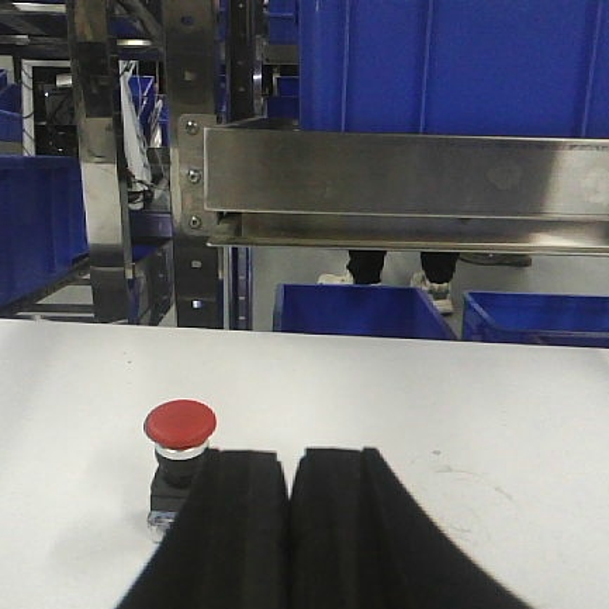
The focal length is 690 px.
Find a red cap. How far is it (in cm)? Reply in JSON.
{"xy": [177, 425], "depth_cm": 36.4}
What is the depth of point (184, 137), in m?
0.71
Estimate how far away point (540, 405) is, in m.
0.52
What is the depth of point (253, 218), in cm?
63.8
